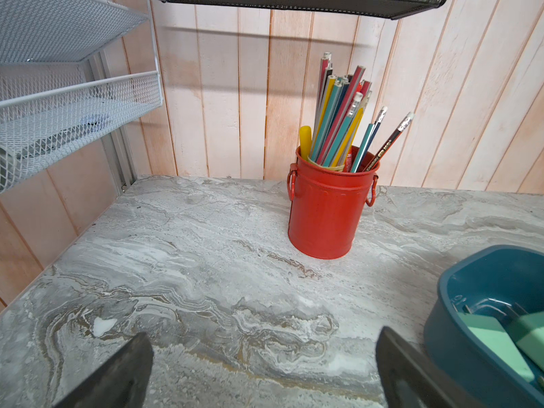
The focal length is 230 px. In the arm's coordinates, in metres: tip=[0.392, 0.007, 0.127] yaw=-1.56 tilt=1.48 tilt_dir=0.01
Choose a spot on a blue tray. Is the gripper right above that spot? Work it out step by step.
Blue tray: pixel (508, 274)
Where the gripper would land: below the image
Offset right in the image ≈ 0.236 m
Offset up in the image ≈ 0.098 m
Image right, in the arm's axes = (cos(yaw), sin(yaw)) = (cos(-1.56), sin(-1.56)) = (0.011, -1.000)
Image up, in the arm's axes = (-sin(yaw), cos(yaw)) = (1.000, 0.011)
Move = offset right · image right + offset up · image up = 0.236 · (0.011, -1.000) + 0.098 · (1.000, 0.011) = (0.101, -0.235) m
New position = tip + move = (0.392, 0.007) + (0.101, -0.235) = (0.493, -0.228) m
Distance to move = √(0.101² + (-0.235)²) = 0.256 m
Lined up (within 0.02 m)? 0.256 ≥ 0.02, so no
